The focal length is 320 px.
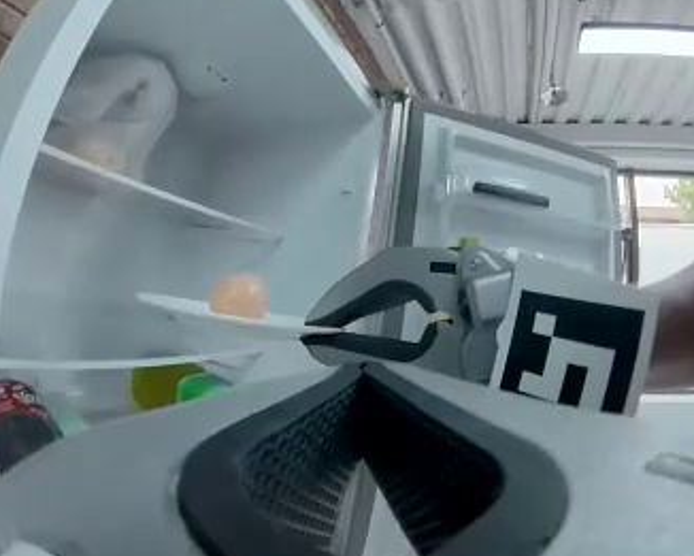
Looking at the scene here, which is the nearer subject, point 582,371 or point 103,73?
point 582,371

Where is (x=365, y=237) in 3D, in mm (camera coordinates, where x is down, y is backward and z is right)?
(-63, -505, 28)

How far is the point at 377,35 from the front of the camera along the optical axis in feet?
5.03

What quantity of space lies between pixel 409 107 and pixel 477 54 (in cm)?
218.8

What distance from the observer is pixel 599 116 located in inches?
91.41

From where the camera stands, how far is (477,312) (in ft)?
0.48

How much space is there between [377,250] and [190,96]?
416 millimetres

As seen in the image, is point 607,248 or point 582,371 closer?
point 582,371

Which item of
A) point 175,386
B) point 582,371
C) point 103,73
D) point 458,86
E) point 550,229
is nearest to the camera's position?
point 582,371

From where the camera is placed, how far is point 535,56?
1785mm

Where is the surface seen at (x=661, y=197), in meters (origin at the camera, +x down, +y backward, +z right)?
(-0.716, -2.525, 3.434)

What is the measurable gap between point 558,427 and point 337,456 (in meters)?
0.07

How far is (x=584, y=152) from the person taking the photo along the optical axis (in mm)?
510

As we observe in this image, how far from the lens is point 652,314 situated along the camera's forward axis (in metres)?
0.09

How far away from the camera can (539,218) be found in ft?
1.52

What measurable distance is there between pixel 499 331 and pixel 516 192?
373mm

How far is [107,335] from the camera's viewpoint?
1.832ft

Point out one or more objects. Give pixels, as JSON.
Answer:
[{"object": "plate", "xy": [203, 307]}]
